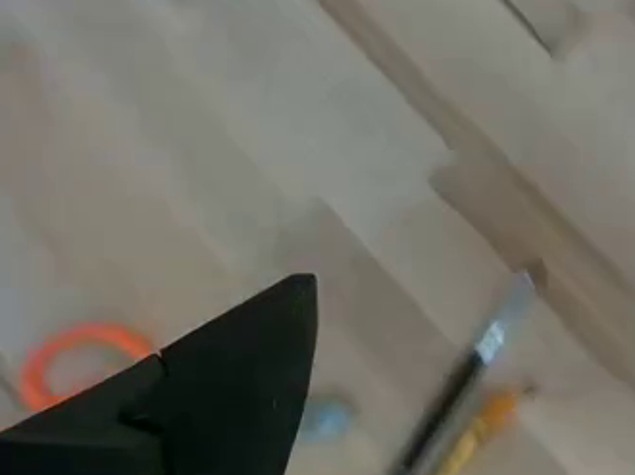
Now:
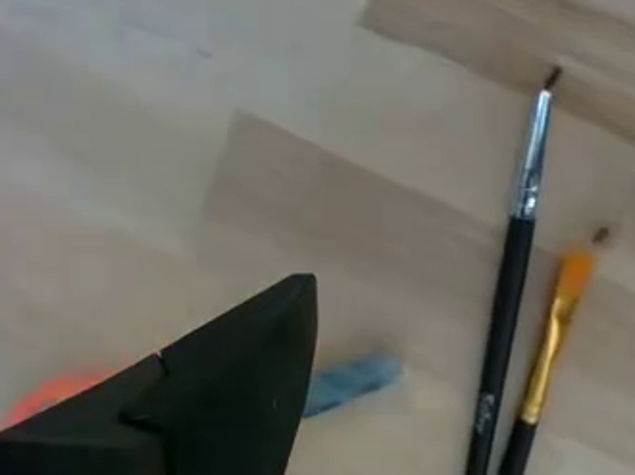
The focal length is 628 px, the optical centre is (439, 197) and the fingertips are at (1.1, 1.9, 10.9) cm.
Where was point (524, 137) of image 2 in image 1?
[501, 297]
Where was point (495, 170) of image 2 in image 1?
[474, 311]
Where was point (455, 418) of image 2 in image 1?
out of view
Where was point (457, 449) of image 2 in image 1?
out of view
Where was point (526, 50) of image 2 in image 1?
[526, 244]
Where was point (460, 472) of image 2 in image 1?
out of view
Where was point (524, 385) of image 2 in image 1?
[431, 472]
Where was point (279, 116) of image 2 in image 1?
[346, 213]
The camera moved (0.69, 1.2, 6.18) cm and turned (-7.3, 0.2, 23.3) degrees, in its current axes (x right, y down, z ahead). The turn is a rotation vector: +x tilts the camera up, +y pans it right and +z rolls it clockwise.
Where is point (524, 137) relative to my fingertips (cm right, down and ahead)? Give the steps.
Same point in image 1: (501, 297)
Lens distortion: small
Corrected for the turn = (501, 297) rotated by (7.3, -0.2, -23.3) degrees = (516, 187)
Shift in y = 187 - 137 = 50 px
Pixels from centre = 187 - 197 = -10 px
Depth = (focal length * move down - pixels from centre * move ahead) / shift = (628 * 1.2 - (-10) * 6.18) / 50 = (753.6 - (-61.8)) / 50 = 815.4 / 50 = 16.3 cm
Right of the camera = (x - centre x) * depth / focal length = (524 - 439) * 16.3 / 628 = 2.2 cm
Down from the camera = (y - centre y) * depth / focal length = (137 - 197) * 16.3 / 628 = -1.6 cm
From the fingertips = (right, down, depth) - fingertips = (2.2, -1.6, 16.3) - (1.1, 1.9, 10.9) = (1.1, -3.5, 5.4) cm
Between the fingers? no
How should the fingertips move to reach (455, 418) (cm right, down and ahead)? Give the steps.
Same point in image 1: out of view, so can't triangulate
Depth ~ 17.3 cm
Right of the camera = (x - centre x) * depth / focal length = (455 - 439) * 17.3 / 628 = 0.4 cm
Down from the camera = (y - centre y) * depth / focal length = (418 - 197) * 17.3 / 628 = 6.1 cm
From the fingertips = (right, down, depth) - fingertips = (0.4, 6.1, 17.3) - (1.1, 1.9, 10.9) = (-0.7, 4.2, 6.4) cm
Between the fingers? no
